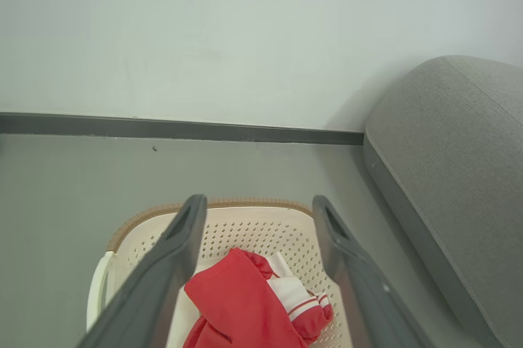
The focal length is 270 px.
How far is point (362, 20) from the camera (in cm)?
48.4
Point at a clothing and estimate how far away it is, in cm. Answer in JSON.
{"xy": [264, 318], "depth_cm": 35.8}
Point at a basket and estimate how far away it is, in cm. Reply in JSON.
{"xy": [266, 226], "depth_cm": 42.0}
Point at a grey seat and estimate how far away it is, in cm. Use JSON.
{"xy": [486, 160], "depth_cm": 40.8}
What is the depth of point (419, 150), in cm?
50.7
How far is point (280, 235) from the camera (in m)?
0.438
